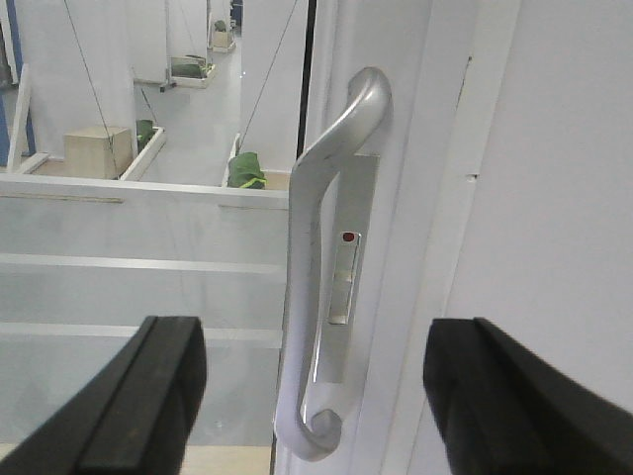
Out of the spot at pixel 131,452 and the handle @ 304,267, the one further from the camera is the handle @ 304,267.
The estimated depth of the spot at pixel 378,310 from the camera is 40 centimetres.
The spot at pixel 156,253 lies at roughly 39 centimetres from the camera.
The z-distance from the camera to the spot at pixel 174,185 is 43 centimetres.
Along the camera's viewing axis, the spot at pixel 605,39 is 31 centimetres out.
